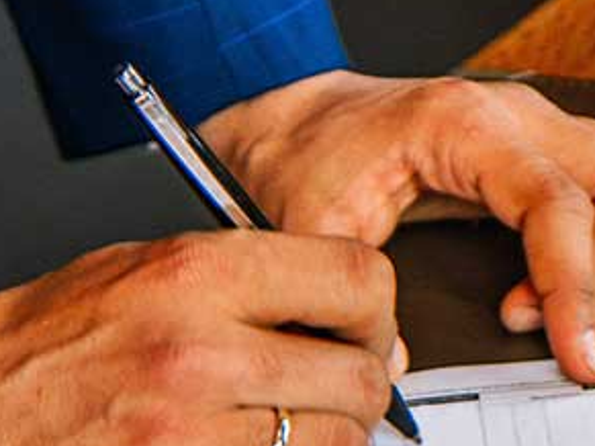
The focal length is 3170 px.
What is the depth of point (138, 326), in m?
0.76
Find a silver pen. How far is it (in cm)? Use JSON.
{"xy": [219, 187], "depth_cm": 78.2}
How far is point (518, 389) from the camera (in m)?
0.77
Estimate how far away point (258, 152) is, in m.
0.86
